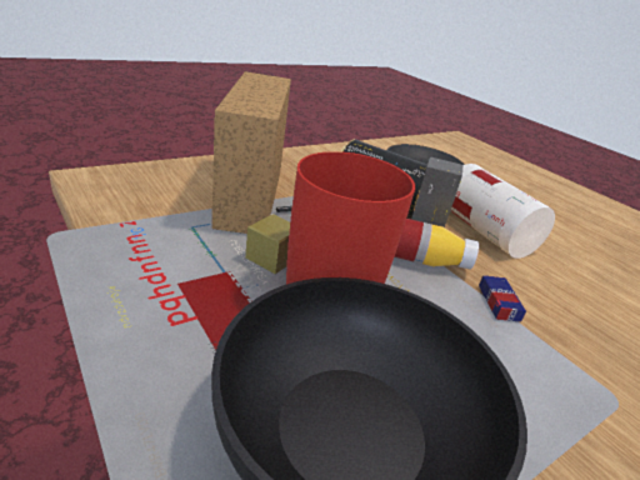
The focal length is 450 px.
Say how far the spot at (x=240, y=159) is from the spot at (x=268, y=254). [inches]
4
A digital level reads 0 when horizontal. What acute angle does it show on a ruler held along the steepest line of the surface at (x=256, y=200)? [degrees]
90
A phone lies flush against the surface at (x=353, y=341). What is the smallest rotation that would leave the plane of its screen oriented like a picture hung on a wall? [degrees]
53
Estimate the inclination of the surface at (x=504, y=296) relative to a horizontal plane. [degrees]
1
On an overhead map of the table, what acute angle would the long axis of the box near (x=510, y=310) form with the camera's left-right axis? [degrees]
89
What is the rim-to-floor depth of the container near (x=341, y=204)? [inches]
4
